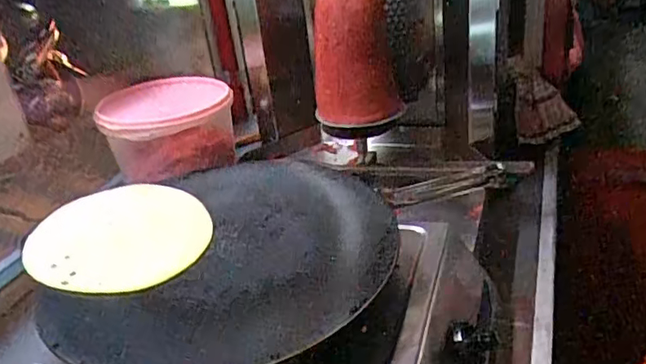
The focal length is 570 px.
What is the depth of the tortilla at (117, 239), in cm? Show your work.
Edges: (22, 265), (212, 218)
Actual size ≈ 19.2 cm
Size in pixels = sqrt((212 - 22)^2 + (265 - 218)^2) = 196 px
Depth = focal length * actual size / size in pixels = 570 * 19.2 / 196 = 55.8 cm
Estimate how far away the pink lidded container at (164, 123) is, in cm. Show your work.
Edges: (98, 129), (234, 129)
Actual size ≈ 19.0 cm
Size in pixels = 234 - 98 = 136 px
Depth = focal length * actual size / size in pixels = 570 * 19.0 / 136 = 79.6 cm
